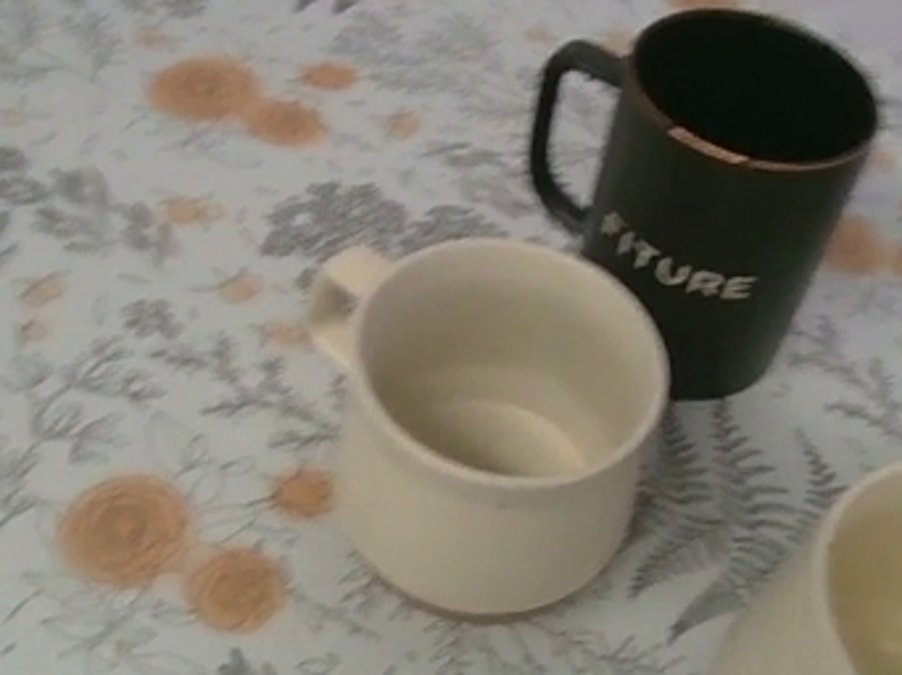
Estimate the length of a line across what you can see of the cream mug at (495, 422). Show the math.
Physical size ≈ 10.8 cm
Endpoints: (481, 241), (510, 615)
Size in pixels = √((510 - 481)² + (615 - 241)²) = 375 px
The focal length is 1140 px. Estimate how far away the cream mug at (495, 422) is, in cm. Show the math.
Depth = focal length × physical size / size in pixels = 1140 × 10.8 / 375 = 32.8 cm
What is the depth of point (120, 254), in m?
0.42
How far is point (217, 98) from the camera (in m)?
0.49
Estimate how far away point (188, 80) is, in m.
0.49
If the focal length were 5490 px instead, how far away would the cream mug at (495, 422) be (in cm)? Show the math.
Depth = focal length × physical size / size in pixels = 5490 × 10.8 / 375 = 158.1 cm
